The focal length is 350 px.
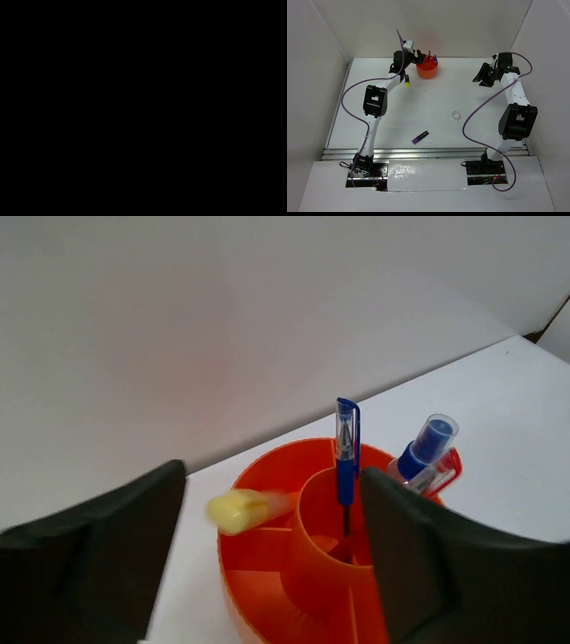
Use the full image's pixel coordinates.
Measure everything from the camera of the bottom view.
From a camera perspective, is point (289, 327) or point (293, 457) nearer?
point (293, 457)

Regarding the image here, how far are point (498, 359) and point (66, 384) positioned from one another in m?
0.56

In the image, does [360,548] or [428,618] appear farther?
[360,548]

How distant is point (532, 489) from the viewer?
1.200 feet

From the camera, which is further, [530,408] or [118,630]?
[530,408]

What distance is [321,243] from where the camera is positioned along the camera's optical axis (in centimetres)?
23.8

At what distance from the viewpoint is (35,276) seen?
0.16m

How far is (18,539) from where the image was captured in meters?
0.07

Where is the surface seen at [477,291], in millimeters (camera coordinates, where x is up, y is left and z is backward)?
(166, -226, -406)

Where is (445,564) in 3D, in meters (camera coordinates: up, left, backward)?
(-0.027, -0.033, -0.072)

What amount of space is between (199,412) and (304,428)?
0.14 meters

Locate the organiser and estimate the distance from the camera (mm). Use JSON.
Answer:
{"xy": [259, 591], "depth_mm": 232}

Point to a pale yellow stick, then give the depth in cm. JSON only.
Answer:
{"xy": [236, 511], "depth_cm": 18.5}

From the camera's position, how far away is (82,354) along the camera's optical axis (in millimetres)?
200

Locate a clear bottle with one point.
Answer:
(427,449)

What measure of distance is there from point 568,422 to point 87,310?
541 mm

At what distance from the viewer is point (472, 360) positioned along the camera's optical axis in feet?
1.70

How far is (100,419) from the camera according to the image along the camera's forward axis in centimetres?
23.8

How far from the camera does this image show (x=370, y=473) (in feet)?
0.45

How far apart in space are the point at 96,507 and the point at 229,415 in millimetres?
225

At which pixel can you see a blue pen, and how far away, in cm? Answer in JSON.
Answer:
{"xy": [346, 458], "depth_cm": 19.7}
